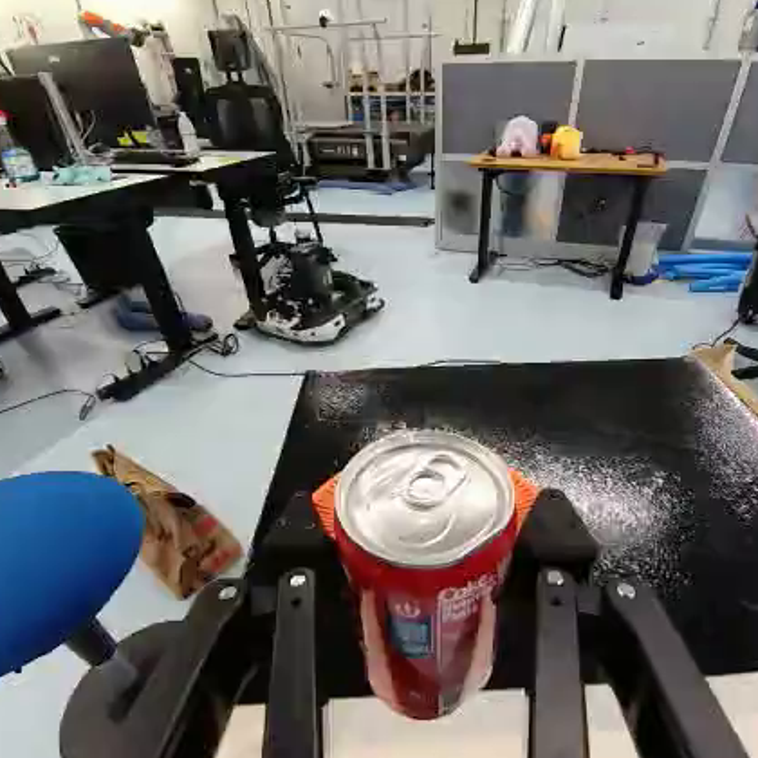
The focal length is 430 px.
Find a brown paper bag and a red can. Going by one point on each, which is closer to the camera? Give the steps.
Brown paper bag: pixel (174, 522), depth ~ 98.3 cm
Red can: pixel (441, 609), depth ~ 13.1 cm
Compare the depths: 13.1 < 98.3
Closer: red can
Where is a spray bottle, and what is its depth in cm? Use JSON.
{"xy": [13, 152], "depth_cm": 149.9}
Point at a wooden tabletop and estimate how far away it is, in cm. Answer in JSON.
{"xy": [574, 166], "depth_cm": 227.0}
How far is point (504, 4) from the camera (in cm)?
564.0
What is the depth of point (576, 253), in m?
3.004
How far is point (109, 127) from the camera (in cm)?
172.2
